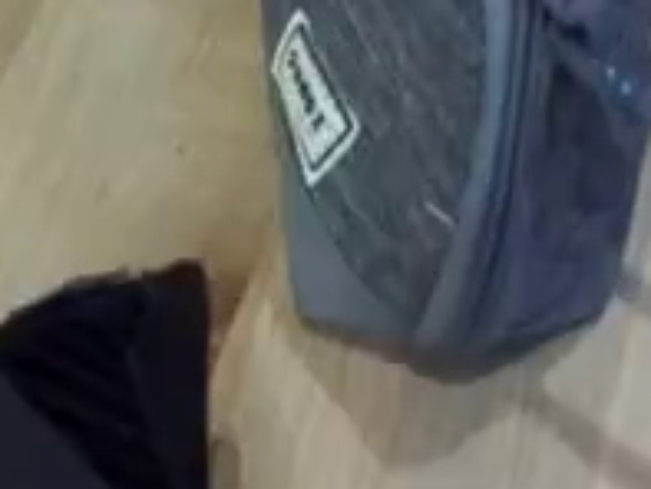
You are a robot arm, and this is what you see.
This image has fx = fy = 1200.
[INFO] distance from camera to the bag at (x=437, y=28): 24 cm
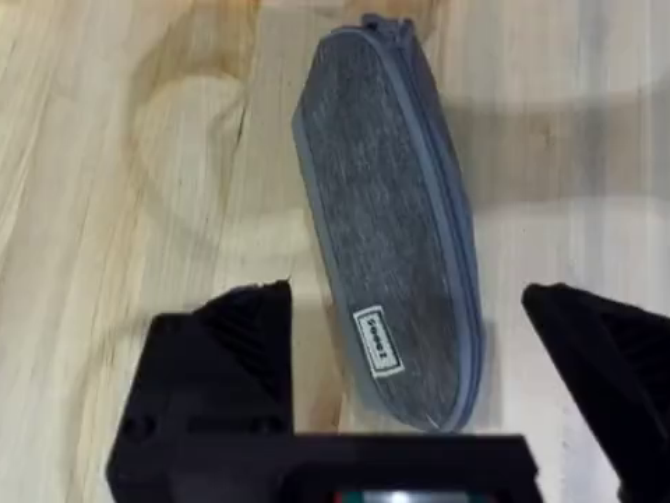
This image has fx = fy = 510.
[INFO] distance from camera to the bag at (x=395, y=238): 26 cm
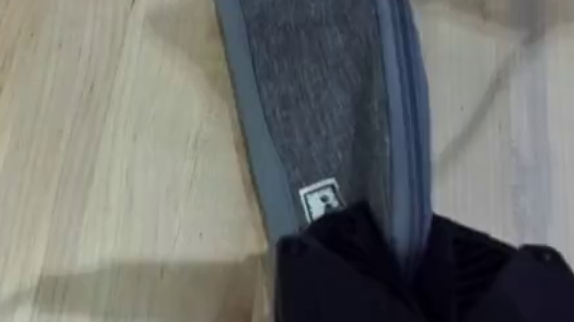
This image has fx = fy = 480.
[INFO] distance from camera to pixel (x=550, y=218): 27 cm
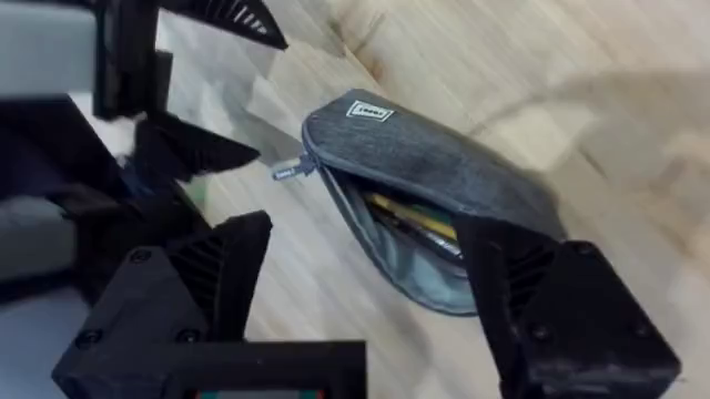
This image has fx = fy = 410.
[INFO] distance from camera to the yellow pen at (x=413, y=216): 35 cm
